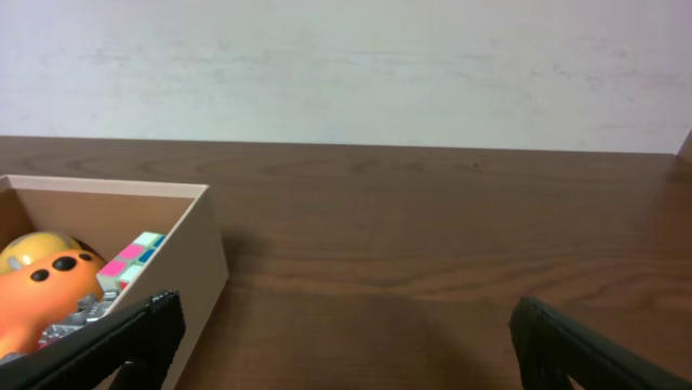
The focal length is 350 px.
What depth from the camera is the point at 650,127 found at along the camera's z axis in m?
0.569

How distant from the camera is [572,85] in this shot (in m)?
0.541

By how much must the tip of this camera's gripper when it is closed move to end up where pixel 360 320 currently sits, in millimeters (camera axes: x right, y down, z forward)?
(15, 71, 200)

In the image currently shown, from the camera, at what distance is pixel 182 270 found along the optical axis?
0.249 m

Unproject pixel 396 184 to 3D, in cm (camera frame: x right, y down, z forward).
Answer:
(7.5, -1.2, 49.3)

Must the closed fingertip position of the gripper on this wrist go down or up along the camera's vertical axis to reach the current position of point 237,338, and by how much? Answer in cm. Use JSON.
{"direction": "down", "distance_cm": 8.1}

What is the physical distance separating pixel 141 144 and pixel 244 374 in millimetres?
504

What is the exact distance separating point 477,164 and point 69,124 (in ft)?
2.315

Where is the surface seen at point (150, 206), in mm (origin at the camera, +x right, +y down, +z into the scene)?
(-172, 11, 313)

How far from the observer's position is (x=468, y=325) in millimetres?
289

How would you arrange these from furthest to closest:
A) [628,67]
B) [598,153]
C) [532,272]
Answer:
[598,153], [628,67], [532,272]

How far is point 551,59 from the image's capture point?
52.3 cm

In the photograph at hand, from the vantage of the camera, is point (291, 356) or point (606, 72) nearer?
point (291, 356)

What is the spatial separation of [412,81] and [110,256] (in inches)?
18.26

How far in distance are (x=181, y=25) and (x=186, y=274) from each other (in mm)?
437

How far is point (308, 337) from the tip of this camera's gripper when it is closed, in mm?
203

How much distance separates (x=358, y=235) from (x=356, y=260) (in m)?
0.041

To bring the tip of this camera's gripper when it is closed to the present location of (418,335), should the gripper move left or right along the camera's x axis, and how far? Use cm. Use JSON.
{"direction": "right", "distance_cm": 6.1}

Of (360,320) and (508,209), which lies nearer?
(360,320)

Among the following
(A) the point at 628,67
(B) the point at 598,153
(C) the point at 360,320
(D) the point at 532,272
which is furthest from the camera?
(B) the point at 598,153

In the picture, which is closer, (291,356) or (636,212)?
(291,356)

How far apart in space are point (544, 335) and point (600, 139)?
0.648 m

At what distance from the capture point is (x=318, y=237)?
0.389 metres

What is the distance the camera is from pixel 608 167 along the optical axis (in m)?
0.540

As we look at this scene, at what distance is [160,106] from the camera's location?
595mm

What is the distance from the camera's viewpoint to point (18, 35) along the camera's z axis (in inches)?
21.54

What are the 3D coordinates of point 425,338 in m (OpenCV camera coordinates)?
(0.066, 0.115, 0.279)
